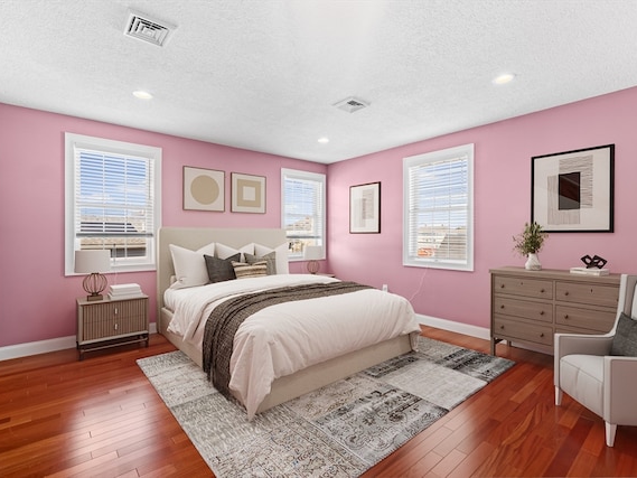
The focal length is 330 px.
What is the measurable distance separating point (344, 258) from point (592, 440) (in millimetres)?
4187

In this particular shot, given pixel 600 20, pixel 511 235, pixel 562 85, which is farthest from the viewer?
pixel 511 235

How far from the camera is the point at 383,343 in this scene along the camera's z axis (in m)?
3.31

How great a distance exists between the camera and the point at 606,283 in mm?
2898

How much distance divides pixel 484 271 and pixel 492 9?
301 centimetres

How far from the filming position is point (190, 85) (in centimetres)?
299

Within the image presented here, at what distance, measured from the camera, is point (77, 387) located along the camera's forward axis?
9.02 ft

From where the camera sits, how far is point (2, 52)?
7.87 feet

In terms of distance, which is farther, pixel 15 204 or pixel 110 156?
pixel 110 156

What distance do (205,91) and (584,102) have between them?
3732 millimetres

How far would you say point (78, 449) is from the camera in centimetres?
197

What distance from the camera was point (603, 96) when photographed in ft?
10.8

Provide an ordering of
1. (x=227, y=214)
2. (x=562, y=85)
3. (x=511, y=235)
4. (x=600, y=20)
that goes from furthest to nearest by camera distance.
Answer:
(x=227, y=214) → (x=511, y=235) → (x=562, y=85) → (x=600, y=20)

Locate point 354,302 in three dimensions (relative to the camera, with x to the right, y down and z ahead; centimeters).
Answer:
(32, 59, 307)

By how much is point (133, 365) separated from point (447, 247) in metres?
3.99

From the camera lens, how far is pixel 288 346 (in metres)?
2.44

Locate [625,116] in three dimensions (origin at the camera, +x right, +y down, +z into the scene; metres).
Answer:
(2.84, -1.13, 3.19)

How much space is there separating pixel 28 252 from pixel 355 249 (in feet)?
14.5

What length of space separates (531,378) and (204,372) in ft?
9.60

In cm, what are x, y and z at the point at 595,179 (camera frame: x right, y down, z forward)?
(272, -58, 338)

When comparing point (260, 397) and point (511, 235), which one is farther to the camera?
point (511, 235)

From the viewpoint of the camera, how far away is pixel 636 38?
235cm
